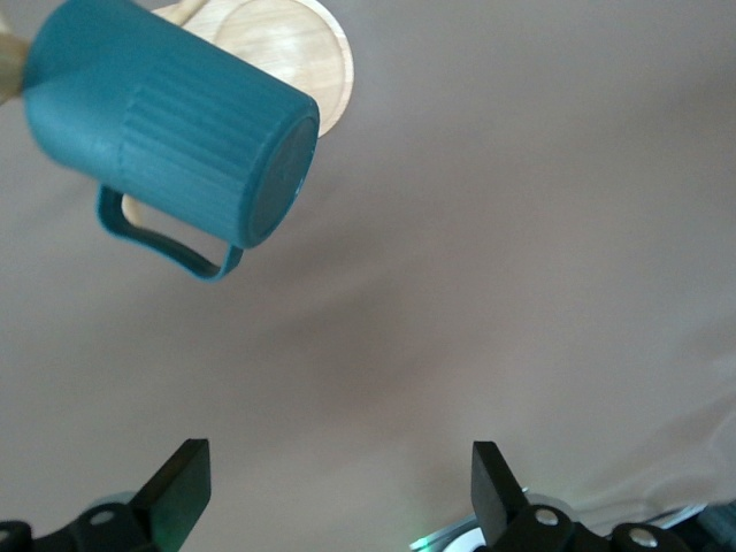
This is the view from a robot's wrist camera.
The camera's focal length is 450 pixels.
- The surface at (557, 128) closer than 100 centimetres to the lens?
- Yep.
- Say whether the surface at (378, 380) sits closer to the lens than the surface at (139, 69) does.
- Nope.
- What's the depth of the surface at (288, 420) in this frame? A rough figure will do.
- 54 centimetres.
- For the log: distance between the surface at (378, 380) and the surface at (116, 421)? A rough figure will do.
- 30 centimetres.
- For this photo, is the surface at (230, 119) or the surface at (77, 473) closer to the camera?
- The surface at (230, 119).
- Find the real distance, not the image one, between the surface at (230, 119) and the surface at (288, 420). A rough figure will do.
- 44 centimetres.
